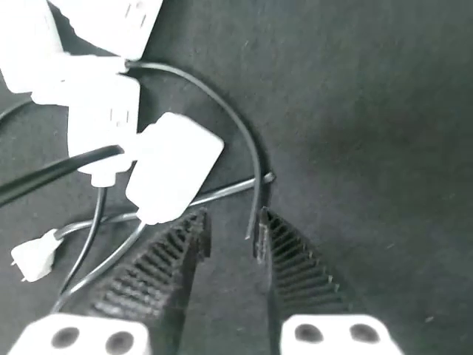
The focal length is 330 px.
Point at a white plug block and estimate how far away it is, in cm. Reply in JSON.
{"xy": [176, 153], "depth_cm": 15.8}
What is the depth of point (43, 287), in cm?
22.4
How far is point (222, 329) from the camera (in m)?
0.19
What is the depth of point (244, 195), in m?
0.18
